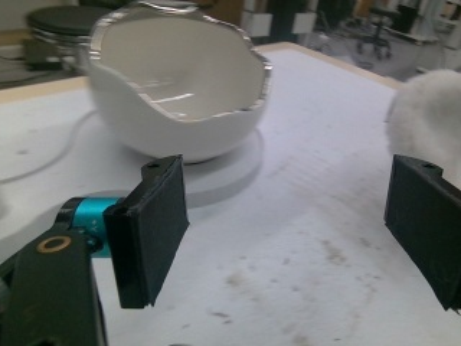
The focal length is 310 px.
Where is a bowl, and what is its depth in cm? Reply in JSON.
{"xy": [179, 69], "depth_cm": 28.9}
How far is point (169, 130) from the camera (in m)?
0.205
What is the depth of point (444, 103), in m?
0.244
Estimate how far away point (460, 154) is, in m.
0.247
